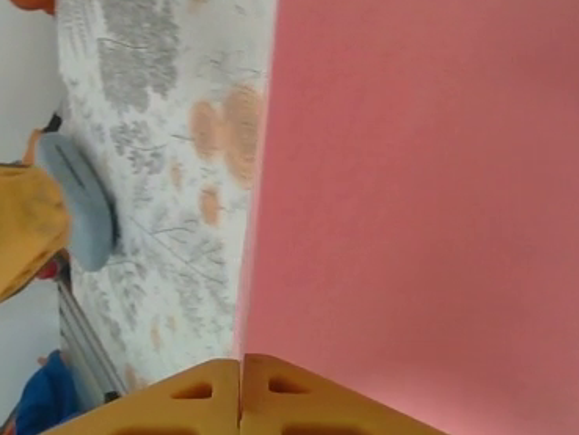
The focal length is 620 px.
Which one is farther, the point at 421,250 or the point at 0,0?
the point at 0,0

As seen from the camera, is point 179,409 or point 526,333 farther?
point 526,333

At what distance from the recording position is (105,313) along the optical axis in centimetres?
53.3

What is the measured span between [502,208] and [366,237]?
0.033m

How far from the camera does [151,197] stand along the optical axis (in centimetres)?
38.7

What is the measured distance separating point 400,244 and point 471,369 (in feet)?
0.119

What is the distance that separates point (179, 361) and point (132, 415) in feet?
1.061

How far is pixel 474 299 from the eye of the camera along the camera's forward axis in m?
0.160

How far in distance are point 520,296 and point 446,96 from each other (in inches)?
2.00

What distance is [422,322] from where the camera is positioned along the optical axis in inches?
6.54

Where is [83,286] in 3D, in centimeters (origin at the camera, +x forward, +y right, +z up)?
(59.4, -20.0, -6.7)

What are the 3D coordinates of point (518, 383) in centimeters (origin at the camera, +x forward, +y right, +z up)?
(15.9, 5.5, -4.0)

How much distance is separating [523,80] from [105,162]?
381 mm

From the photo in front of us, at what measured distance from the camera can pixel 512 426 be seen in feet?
0.537

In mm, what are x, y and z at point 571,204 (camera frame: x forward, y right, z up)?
(141, 62, 3)

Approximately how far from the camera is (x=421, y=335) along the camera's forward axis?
0.167m

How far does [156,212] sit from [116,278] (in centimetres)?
12.6

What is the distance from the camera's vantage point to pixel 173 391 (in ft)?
0.266

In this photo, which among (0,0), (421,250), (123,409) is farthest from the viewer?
(0,0)

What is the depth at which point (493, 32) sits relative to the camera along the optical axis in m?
0.146

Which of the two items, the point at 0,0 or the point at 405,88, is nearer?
the point at 405,88

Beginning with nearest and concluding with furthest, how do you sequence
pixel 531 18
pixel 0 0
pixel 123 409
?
pixel 123 409, pixel 531 18, pixel 0 0

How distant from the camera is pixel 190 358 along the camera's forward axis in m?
0.370
